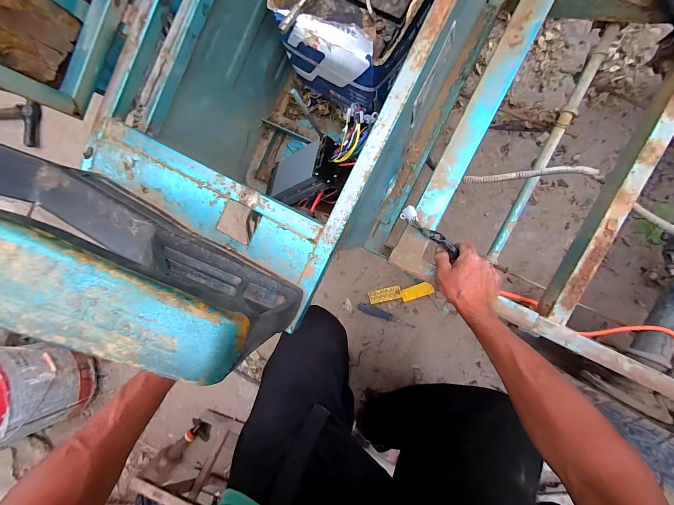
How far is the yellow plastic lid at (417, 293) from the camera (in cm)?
86.0
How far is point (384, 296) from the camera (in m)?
0.88
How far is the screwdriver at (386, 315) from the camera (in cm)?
87.7
